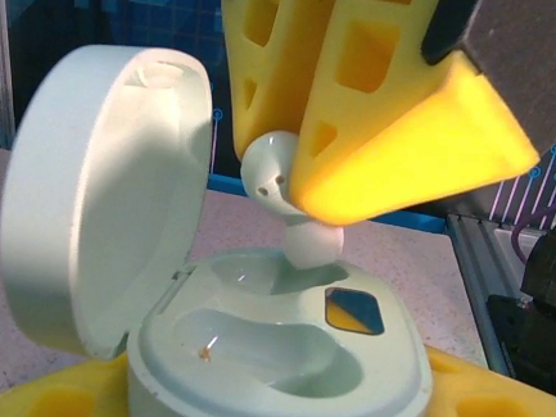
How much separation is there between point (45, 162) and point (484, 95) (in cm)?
5.7

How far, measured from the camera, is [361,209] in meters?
0.09

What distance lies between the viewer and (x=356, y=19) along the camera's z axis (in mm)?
73

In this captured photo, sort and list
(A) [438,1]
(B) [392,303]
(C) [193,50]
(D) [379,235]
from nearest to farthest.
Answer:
1. (A) [438,1]
2. (B) [392,303]
3. (D) [379,235]
4. (C) [193,50]

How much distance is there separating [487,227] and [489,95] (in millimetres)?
707

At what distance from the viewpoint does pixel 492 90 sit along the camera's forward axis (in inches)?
2.56

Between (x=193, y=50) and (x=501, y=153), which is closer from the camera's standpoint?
(x=501, y=153)

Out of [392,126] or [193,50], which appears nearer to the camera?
[392,126]

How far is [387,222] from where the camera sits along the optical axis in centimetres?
74.9

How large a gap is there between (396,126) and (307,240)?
0.04m

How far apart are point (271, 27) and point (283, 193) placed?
34mm

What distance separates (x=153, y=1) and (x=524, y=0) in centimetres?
71.9

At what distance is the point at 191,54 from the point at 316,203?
0.68 meters

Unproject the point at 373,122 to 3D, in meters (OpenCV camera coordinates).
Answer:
(0.013, -0.012, 0.070)

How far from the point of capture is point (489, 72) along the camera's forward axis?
2.48 inches

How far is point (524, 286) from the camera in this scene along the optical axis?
16.32 inches

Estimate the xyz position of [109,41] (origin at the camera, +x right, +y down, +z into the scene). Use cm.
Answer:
(-25.0, -24.8, 72.8)

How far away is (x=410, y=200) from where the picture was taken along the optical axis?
8.7cm

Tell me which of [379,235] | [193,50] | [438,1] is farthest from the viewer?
[193,50]

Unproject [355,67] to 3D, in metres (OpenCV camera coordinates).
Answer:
(0.012, -0.022, 0.078)

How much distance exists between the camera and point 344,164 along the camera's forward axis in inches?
2.99

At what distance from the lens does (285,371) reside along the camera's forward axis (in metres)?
0.07

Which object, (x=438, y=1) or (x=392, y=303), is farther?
(x=392, y=303)
